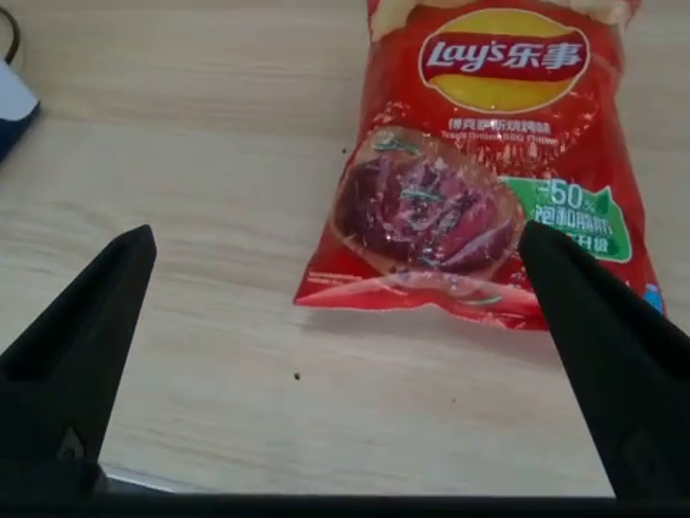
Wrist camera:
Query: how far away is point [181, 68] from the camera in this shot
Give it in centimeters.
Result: 35.3
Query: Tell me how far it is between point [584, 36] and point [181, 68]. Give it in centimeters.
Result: 27.3
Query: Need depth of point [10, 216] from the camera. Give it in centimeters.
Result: 29.5
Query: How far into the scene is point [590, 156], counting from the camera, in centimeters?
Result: 24.0
